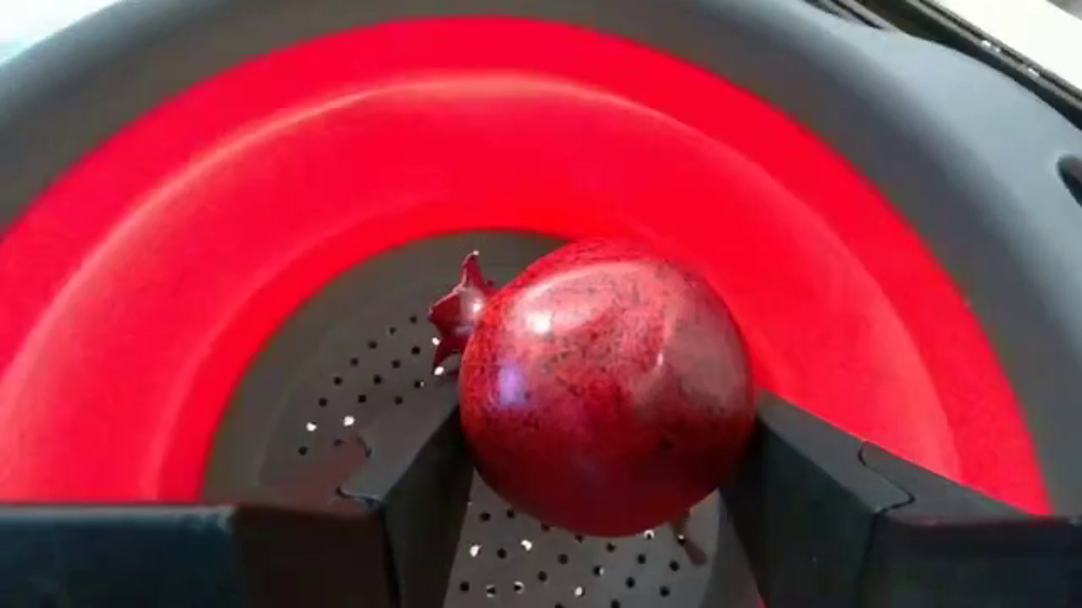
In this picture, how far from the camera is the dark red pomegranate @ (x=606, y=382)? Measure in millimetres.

Approx. 69 millimetres.

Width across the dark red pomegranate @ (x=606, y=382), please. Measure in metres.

Approx. 0.040 metres.

